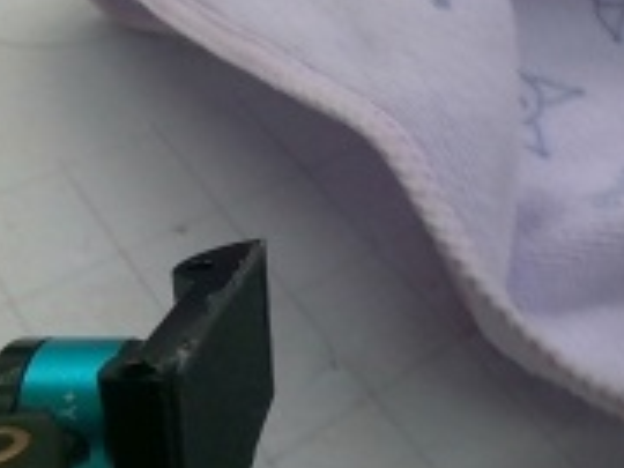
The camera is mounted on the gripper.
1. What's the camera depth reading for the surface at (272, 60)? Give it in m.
0.117
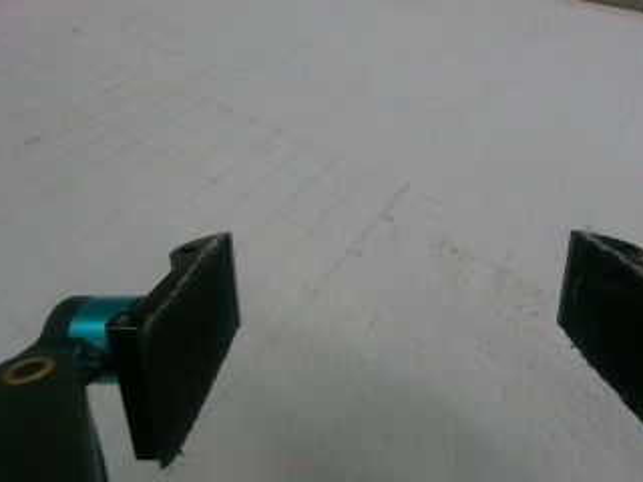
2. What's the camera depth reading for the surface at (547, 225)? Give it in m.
0.179
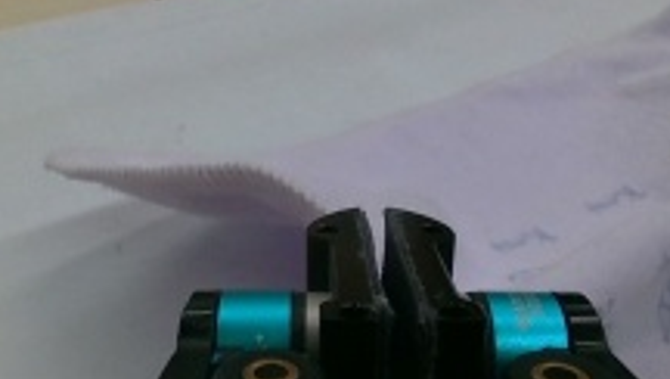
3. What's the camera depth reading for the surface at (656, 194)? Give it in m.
0.247
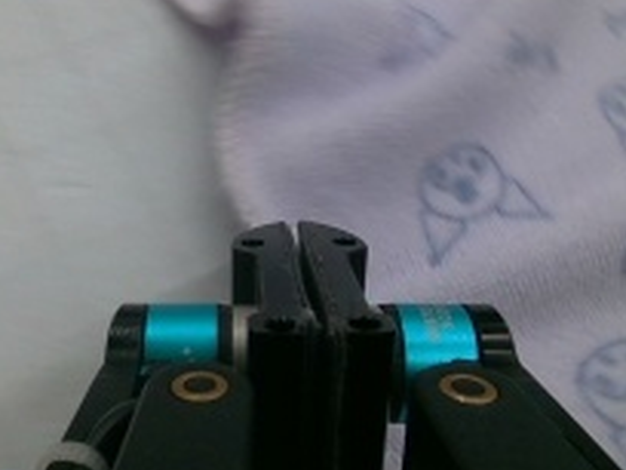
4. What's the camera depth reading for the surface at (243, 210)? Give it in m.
0.122
